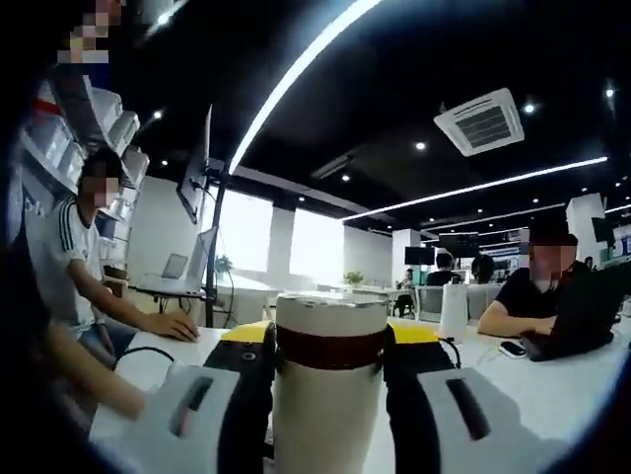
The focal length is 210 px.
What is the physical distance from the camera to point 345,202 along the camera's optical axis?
16.750 feet

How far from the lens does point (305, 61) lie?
51.11 inches

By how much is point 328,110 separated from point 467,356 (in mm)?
2792

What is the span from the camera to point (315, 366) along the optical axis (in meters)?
0.078

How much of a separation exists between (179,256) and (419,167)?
402.8 cm

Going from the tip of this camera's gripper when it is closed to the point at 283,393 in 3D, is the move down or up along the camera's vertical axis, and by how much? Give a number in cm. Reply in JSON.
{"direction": "down", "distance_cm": 2.8}

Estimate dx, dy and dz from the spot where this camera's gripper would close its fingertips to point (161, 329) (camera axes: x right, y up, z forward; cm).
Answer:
(-45.3, -20.9, 24.4)

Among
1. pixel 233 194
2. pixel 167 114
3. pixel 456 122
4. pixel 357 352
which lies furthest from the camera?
pixel 233 194

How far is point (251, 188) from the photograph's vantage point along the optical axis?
181.35 inches

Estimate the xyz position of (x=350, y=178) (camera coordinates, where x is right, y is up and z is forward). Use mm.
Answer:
(472, 1050, 4141)

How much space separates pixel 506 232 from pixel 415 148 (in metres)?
4.462

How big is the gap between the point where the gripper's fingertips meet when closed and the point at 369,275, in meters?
6.003

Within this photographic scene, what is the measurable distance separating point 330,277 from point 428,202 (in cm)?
316.3

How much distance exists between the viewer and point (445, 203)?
4.539 meters

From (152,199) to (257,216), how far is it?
2.499 m

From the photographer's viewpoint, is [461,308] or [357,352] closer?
[357,352]

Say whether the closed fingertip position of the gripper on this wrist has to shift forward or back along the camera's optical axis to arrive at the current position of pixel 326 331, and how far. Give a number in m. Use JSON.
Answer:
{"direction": "back", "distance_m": 0.046}

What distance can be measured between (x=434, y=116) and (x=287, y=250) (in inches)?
161.36

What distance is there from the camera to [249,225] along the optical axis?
4437 mm

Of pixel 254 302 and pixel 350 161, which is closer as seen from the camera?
pixel 254 302

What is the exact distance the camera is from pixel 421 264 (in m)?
3.537

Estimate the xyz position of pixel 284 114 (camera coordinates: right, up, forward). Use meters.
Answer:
(-0.591, 1.594, 2.513)

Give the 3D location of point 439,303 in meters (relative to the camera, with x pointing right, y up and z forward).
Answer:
(1.006, -0.664, 1.595)

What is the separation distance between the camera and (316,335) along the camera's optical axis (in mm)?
82

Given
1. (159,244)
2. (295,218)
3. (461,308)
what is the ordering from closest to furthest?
(461,308) → (159,244) → (295,218)

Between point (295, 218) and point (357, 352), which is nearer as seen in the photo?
point (357, 352)

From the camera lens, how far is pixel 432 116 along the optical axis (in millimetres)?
2120
